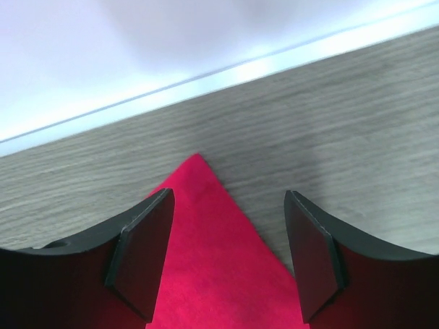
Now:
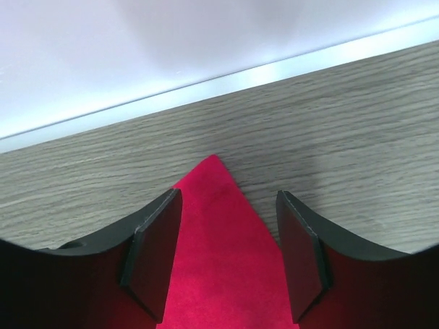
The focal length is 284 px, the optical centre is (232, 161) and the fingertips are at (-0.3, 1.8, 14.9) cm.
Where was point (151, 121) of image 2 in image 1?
[135, 124]
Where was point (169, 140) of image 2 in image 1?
[153, 141]
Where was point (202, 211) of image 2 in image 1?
[186, 209]
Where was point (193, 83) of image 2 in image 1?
[176, 84]
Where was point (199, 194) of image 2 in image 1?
[184, 193]
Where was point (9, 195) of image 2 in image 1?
out of view
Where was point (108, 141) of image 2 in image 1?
[92, 144]
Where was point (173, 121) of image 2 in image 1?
[157, 123]
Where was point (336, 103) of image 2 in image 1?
[313, 98]
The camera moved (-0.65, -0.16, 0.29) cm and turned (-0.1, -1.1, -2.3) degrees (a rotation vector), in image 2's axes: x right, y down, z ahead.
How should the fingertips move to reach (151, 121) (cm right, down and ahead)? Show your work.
In image 1: (135, 124)
Lens distortion: small
Corrected for the turn = (135, 124) rotated by (0.1, 1.1, 2.3) degrees = (143, 120)
Parallax in x = 143 - 151 = -8 px, too small to triangulate
Depth ≈ 17.5 cm
Right of the camera = (x - centre x) * depth / focal length = (151 - 232) * 17.5 / 284 = -5.0 cm
Down from the camera = (y - centre y) * depth / focal length = (121 - 161) * 17.5 / 284 = -2.5 cm
From the fingertips = (right, down, depth) - fingertips = (-5.0, -2.5, 17.5) - (-0.3, 1.8, 14.9) = (-4.7, -4.3, 2.6) cm
Between the fingers? no
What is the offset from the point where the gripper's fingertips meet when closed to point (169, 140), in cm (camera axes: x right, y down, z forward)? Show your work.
In image 1: (153, 141)
Lens distortion: small
Corrected for the turn = (153, 141) rotated by (0.1, 1.1, 2.3) degrees = (160, 138)
Parallax in x = 160 - 169 = -9 px, too small to triangulate
Depth ≈ 17.1 cm
Right of the camera = (x - centre x) * depth / focal length = (169 - 232) * 17.1 / 284 = -3.8 cm
Down from the camera = (y - centre y) * depth / focal length = (140 - 161) * 17.1 / 284 = -1.3 cm
From the fingertips = (right, down, depth) - fingertips = (-3.8, -1.3, 17.1) - (-0.3, 1.8, 14.9) = (-3.5, -3.1, 2.2) cm
Between the fingers? no
